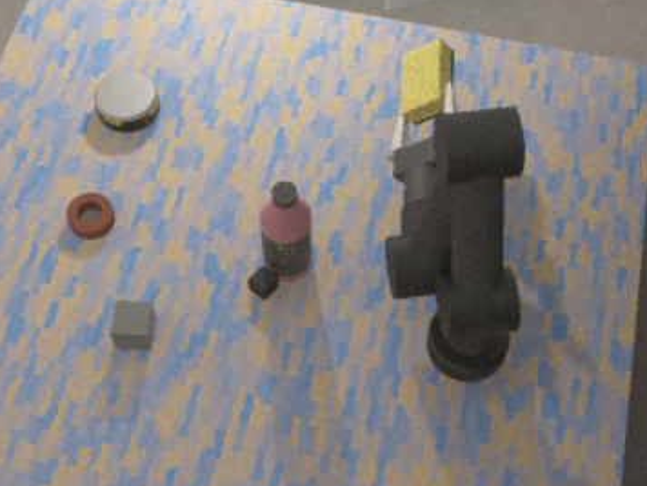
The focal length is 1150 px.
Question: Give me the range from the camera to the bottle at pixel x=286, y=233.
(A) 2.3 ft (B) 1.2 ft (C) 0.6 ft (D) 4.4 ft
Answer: D

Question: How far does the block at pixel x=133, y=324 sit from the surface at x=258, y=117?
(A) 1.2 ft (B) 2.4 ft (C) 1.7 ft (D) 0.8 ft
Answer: A

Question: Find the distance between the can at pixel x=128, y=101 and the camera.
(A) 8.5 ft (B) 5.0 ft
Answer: B

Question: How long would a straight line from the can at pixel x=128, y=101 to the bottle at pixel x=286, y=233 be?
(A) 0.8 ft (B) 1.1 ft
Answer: B

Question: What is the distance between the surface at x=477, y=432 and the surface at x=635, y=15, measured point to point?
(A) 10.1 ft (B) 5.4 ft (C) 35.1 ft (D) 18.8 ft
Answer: B

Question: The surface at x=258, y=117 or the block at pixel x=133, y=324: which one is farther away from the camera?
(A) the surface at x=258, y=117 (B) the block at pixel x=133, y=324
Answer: A

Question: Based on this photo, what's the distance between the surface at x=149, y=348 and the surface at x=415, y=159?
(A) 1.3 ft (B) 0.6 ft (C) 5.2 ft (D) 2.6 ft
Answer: A

